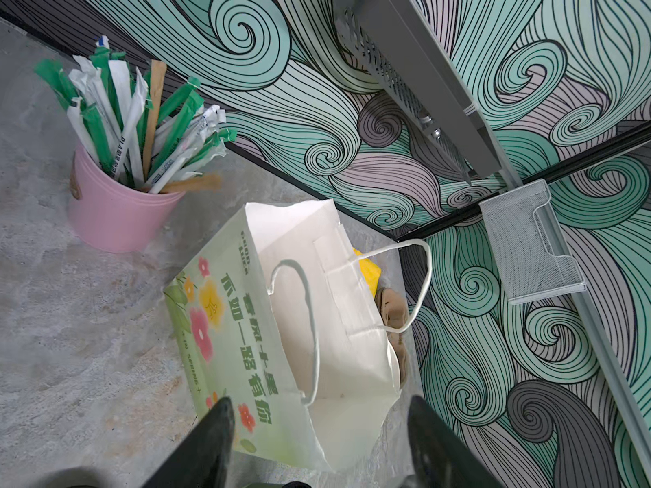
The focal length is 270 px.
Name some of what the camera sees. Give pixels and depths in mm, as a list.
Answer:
- white paper bag [232,330]: 274 mm

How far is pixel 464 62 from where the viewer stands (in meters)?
0.504

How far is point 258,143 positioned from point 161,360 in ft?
1.499

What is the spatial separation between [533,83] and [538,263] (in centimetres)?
37.4

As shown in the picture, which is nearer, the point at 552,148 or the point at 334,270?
the point at 334,270

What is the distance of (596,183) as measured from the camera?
69.0 cm

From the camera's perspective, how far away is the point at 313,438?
0.201 m

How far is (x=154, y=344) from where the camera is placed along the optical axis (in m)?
0.366

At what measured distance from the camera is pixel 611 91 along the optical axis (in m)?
0.567

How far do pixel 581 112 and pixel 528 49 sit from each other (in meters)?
0.233

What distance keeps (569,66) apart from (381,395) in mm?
650

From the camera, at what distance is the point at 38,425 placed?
0.272 meters

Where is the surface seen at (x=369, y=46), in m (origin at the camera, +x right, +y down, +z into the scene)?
(0.053, -0.224, 0.336)

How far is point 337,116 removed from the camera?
0.596 metres

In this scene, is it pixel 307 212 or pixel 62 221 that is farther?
pixel 62 221

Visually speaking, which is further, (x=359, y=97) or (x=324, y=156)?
(x=324, y=156)

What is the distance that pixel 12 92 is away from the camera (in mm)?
354

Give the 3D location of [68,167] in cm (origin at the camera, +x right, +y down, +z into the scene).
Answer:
(-35.0, -9.8, 36.9)
